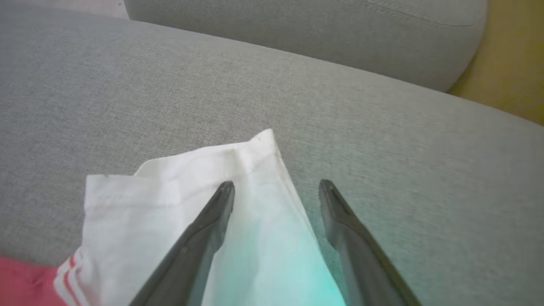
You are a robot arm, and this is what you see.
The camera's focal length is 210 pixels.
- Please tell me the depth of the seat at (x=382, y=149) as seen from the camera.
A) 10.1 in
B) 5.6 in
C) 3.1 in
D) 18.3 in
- B)
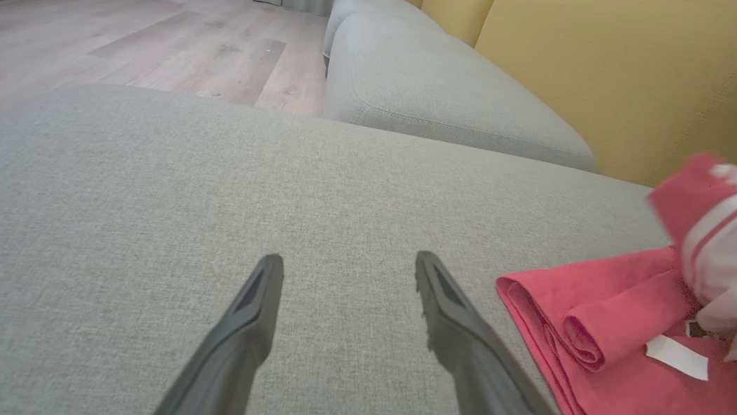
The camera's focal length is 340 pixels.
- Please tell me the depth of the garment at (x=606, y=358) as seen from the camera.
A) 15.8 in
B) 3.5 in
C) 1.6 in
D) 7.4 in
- D)
